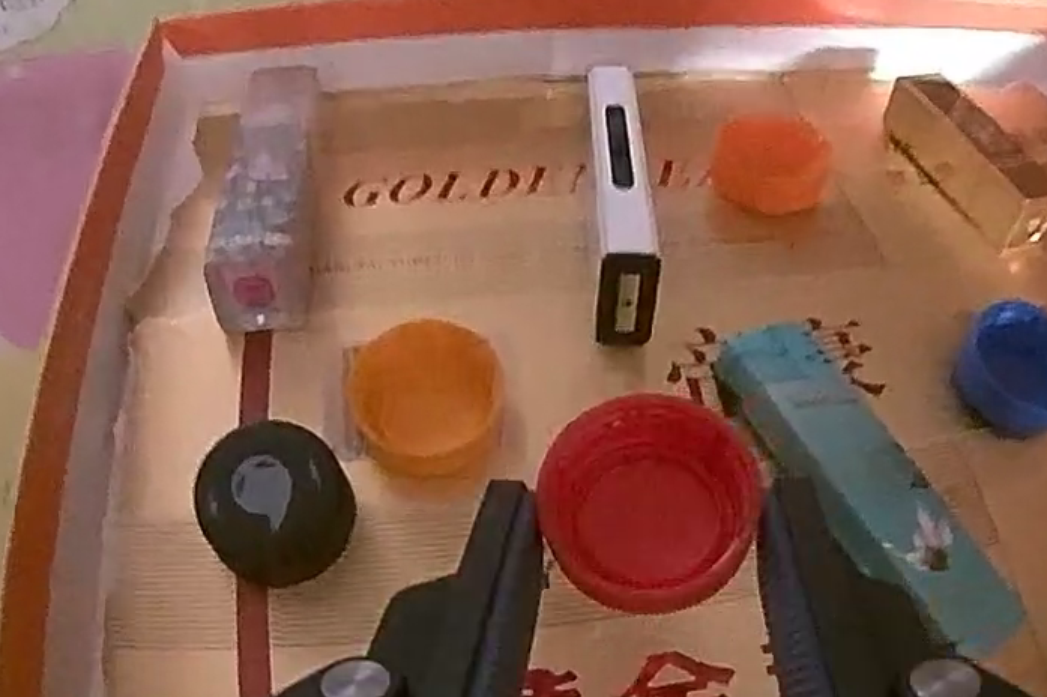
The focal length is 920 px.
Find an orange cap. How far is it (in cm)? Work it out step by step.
Position in the image: (774, 162)
Endpoints: (710, 156), (828, 174)
Apparent size = sqrt((828 - 710)^2 + (174 - 156)^2) = 119 px
True size: about 3.0 cm
Depth = focal length * true size / apparent size = 920 * 3.0 / 119 = 23.2 cm
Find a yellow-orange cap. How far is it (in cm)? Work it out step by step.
Position in the image: (425, 395)
Endpoints: (346, 400), (503, 400)
Apparent size = 503 - 346 = 157 px
True size: about 3.1 cm
Depth = focal length * true size / apparent size = 920 * 3.1 / 157 = 18.2 cm
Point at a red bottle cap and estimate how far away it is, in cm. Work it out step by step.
Position in the image: (651, 550)
Endpoints: (648, 392), (648, 613)
Apparent size = 613 - 392 = 221 px
True size: about 3.1 cm
Depth = focal length * true size / apparent size = 920 * 3.1 / 221 = 12.9 cm
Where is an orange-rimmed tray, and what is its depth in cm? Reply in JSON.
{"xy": [65, 362], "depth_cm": 15.2}
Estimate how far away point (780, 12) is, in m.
0.264
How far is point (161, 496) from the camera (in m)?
0.159
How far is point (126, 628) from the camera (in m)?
0.141
